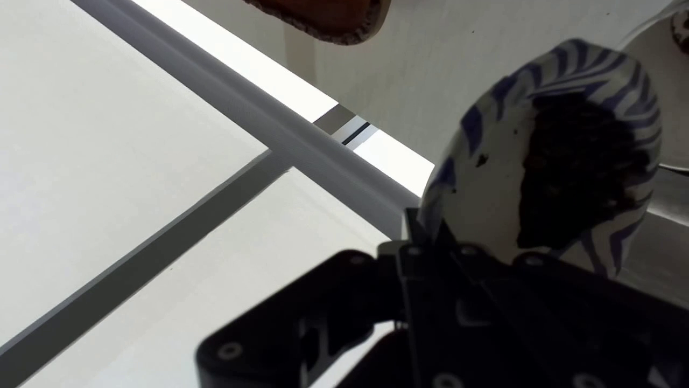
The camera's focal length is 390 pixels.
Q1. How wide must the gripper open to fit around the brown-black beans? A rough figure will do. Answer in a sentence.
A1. It measures about 0.05m.

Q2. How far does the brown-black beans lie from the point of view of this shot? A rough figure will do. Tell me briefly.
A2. Somewhere near 0.18m.

